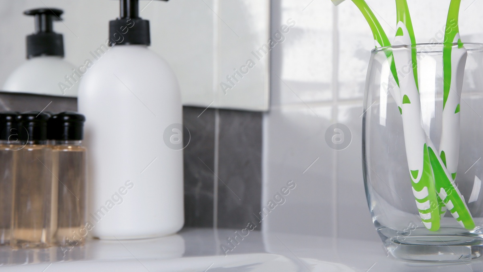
In reality, the small travel bottle located at 31,184 is 2.4 cm wide.
At its longest, the small travel bottle located at 31,184 measures roughly 8.6 cm.
At full length, the green and white toothbrush handle located at 416,134 measures close to 12.2 cm.
From where the picture was taken, the black bottle cap located at 131,18 is about 68.7 cm away.
The span of the green and white toothbrush handle located at 416,134 from edge to edge is 1.3 cm.
